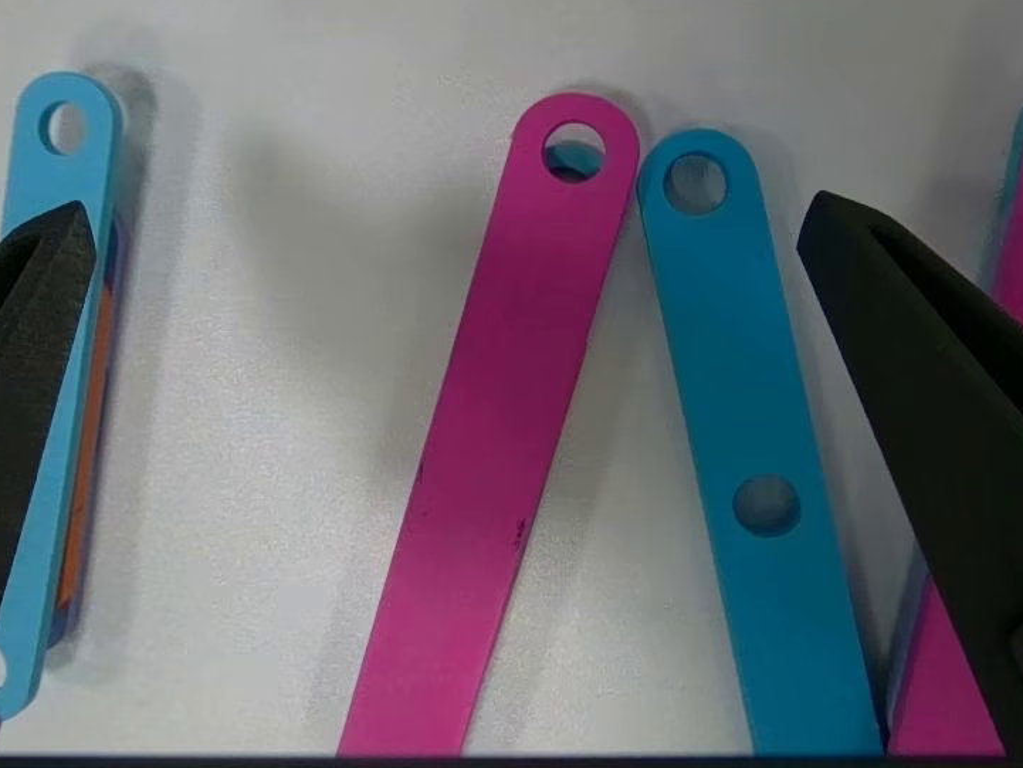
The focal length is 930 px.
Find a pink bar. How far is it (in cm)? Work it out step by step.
Pixel: (555, 219)
Opposite edges: (435, 416), (553, 450)
Apparent size = √((553 − 435)² + (450 − 416)²) = 123 px
True size ≈ 1.9 cm
Distance from the camera = focal length × true size / apparent size = 930 × 1.9 / 123 = 14.4 cm
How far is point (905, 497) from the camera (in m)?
0.100
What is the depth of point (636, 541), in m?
0.150
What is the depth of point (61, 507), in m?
0.165
